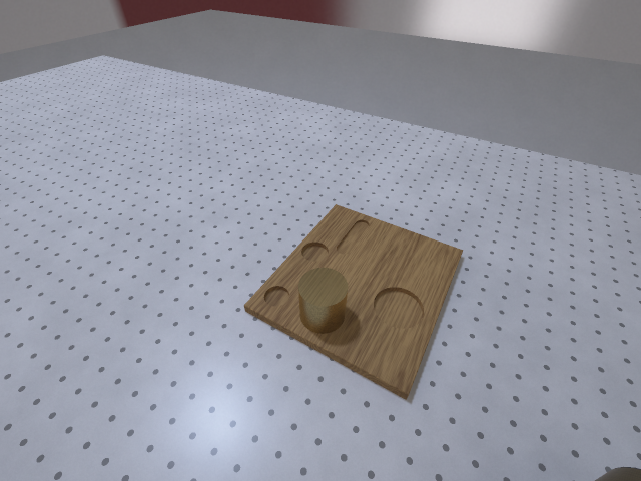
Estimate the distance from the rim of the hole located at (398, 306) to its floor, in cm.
0.6 centimeters

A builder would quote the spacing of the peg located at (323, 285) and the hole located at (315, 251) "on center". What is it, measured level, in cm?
7.5 centimeters

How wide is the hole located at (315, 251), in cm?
2.8 centimeters

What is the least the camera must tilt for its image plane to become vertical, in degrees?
43°

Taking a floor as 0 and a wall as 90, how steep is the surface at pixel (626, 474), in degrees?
69°

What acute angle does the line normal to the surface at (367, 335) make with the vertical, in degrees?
0°

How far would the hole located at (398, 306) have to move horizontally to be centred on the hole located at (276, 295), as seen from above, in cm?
10.8 centimeters

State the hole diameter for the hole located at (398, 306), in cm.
4.4 centimeters

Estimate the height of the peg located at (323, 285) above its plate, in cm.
3.8 centimeters

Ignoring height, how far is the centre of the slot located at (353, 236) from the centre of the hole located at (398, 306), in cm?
9.7 centimeters

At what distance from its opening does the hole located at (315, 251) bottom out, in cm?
0.6 centimeters

